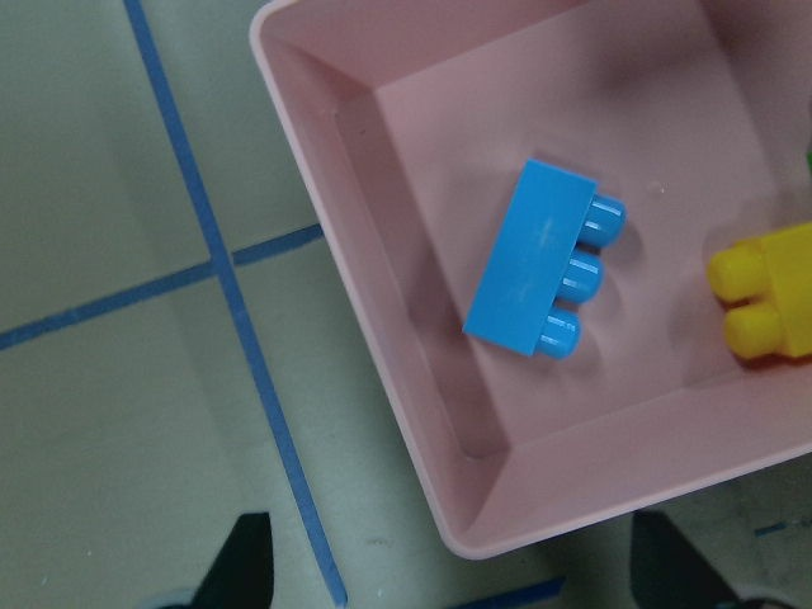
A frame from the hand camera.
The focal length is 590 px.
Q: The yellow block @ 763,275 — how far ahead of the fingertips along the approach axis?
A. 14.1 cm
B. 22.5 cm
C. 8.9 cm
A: A.
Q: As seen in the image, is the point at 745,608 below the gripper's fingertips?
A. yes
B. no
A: A.
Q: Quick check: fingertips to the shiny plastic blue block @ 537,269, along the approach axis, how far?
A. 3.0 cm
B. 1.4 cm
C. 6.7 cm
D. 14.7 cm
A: D.
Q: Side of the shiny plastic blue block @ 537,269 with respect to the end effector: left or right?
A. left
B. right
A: B.
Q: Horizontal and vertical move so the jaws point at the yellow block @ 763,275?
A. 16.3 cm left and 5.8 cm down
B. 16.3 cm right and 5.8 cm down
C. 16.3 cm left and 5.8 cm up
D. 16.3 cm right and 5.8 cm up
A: D.
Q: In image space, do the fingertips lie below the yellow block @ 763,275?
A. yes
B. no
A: A.
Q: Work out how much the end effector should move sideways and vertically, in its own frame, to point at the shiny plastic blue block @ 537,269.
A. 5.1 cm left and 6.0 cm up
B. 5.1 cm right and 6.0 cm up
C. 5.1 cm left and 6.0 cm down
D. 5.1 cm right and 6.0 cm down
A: B.
